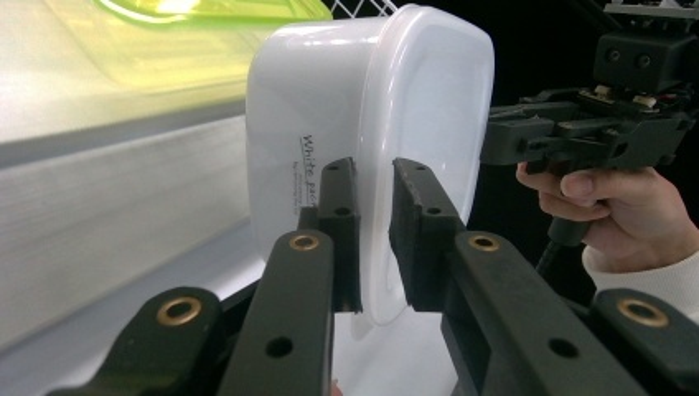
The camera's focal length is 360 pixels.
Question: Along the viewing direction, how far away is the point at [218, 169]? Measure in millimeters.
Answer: ~424 mm

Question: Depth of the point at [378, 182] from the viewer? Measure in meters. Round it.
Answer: ~0.12 m

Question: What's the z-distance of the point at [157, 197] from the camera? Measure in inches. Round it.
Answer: ~14 in

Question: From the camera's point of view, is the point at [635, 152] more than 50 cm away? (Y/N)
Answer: N

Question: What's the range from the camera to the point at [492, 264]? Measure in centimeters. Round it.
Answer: ~7 cm

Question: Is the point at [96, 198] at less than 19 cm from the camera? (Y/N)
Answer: N

